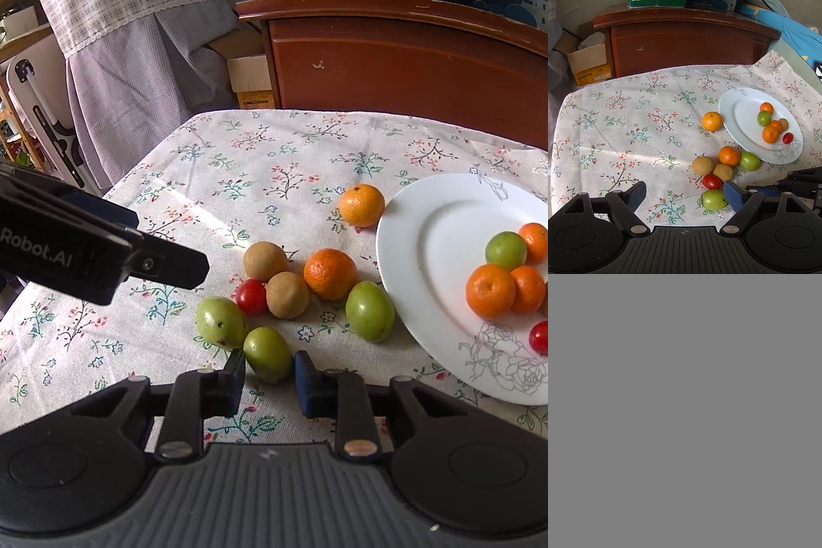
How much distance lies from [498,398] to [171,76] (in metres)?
0.61

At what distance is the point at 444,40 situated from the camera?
228 millimetres

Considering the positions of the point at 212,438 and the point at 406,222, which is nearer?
the point at 212,438

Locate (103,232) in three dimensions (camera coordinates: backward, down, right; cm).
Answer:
(-8.8, -1.3, -5.4)

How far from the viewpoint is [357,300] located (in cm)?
16.7

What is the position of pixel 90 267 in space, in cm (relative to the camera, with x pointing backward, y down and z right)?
(-8.3, -0.2, -5.5)

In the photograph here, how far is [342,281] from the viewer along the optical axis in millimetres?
177

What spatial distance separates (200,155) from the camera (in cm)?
34.4

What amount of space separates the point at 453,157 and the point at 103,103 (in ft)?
2.02

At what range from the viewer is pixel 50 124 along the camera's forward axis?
574 mm

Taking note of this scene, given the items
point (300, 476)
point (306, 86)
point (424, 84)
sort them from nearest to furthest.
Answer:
point (300, 476)
point (424, 84)
point (306, 86)

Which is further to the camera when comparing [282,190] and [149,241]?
[282,190]

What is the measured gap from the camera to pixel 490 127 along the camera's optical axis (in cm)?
27.8

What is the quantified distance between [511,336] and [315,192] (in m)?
0.19

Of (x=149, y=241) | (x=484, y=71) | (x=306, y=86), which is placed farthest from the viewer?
(x=306, y=86)

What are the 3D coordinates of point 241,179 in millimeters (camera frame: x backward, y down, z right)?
(-294, -92, -31)

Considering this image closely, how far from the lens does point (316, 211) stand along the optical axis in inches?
9.73

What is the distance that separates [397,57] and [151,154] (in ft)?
1.06

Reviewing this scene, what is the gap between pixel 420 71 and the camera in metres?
0.27

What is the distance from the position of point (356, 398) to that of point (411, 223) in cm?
16.9

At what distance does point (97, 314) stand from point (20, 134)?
82.0 centimetres

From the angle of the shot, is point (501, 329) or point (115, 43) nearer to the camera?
point (501, 329)

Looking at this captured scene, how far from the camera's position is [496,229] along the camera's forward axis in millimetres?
204
